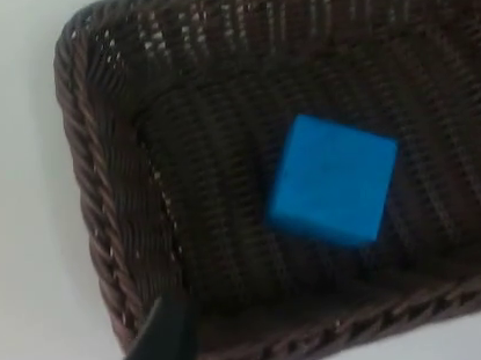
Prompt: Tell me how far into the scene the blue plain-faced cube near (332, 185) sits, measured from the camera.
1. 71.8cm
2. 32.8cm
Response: 2

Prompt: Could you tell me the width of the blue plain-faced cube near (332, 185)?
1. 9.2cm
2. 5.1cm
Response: 2

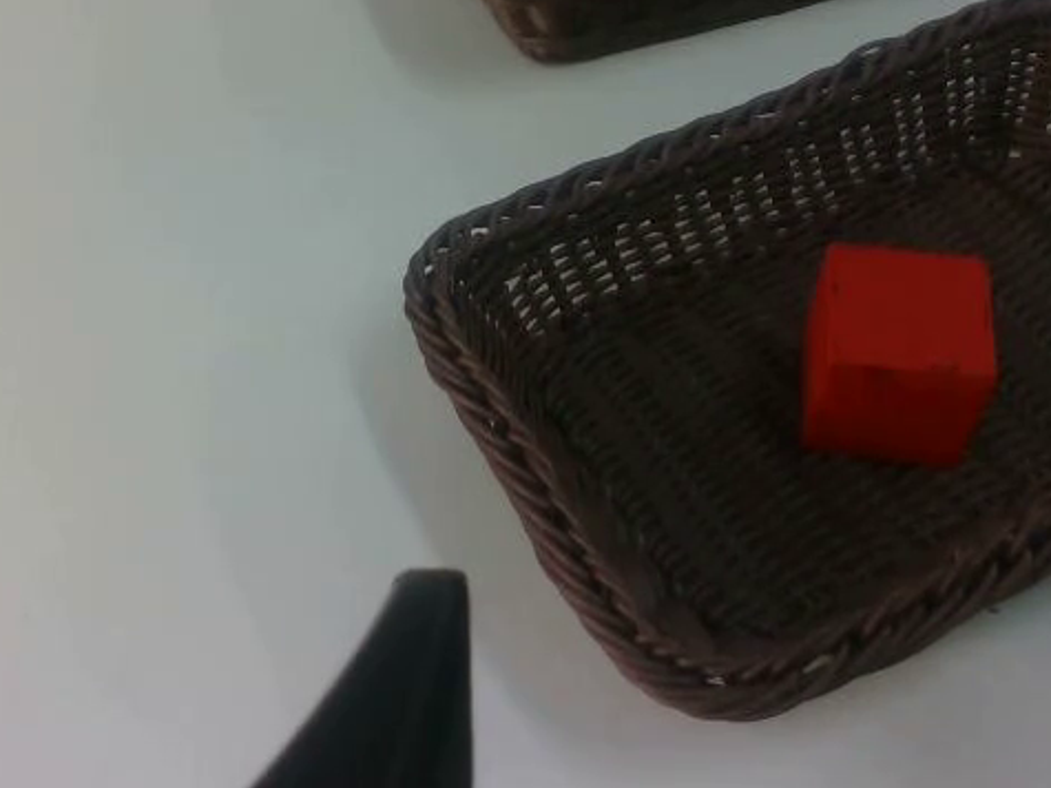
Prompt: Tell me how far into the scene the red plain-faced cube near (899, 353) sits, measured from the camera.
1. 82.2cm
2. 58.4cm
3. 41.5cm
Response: 3

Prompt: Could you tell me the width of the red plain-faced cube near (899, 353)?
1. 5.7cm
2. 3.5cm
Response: 1

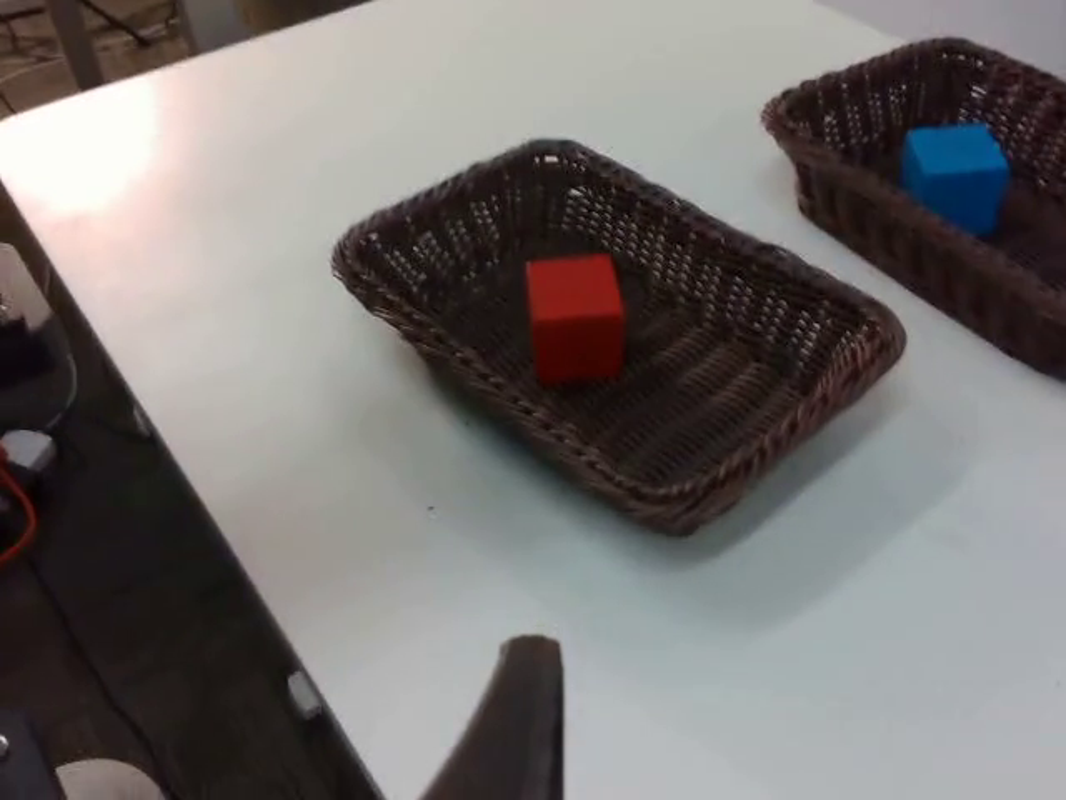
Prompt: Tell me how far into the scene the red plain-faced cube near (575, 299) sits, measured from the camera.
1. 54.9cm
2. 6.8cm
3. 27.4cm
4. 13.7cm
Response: 1

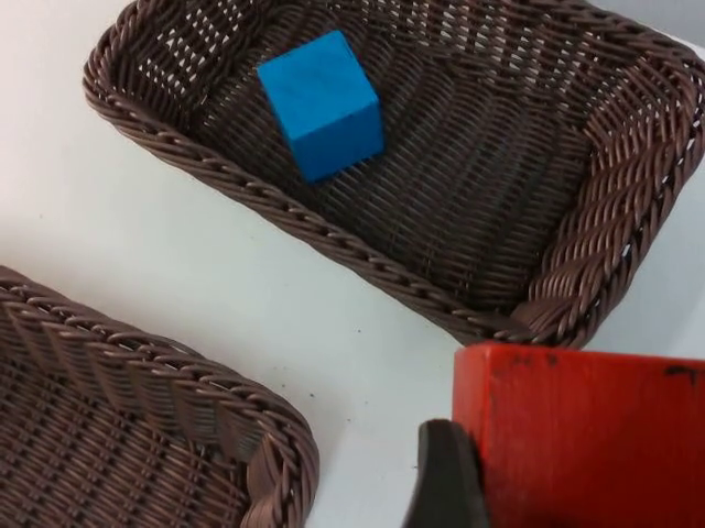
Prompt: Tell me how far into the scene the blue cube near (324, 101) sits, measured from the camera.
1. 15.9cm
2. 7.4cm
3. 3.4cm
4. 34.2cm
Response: 4

